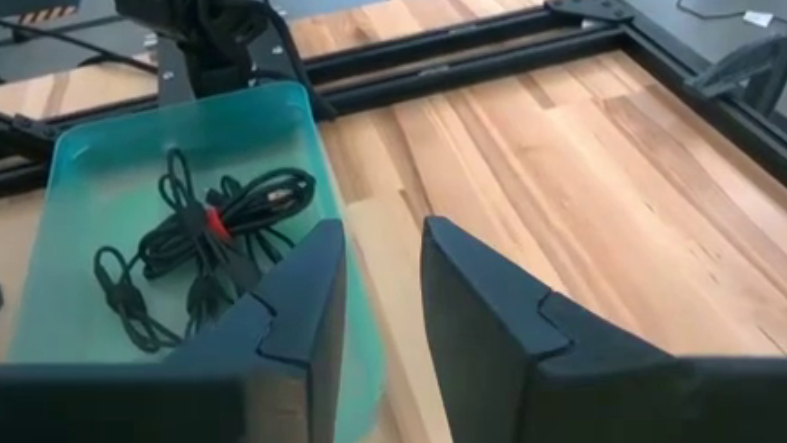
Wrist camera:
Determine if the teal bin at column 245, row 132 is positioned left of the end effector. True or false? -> true
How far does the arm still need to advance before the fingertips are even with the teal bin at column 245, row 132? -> About 350 mm along the axis.
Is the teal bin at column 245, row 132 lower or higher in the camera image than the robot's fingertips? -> In the camera image, the teal bin at column 245, row 132 appears higher than the robot's fingertips.
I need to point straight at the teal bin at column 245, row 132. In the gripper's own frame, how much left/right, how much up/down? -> Move 79 mm to the left and 103 mm down.
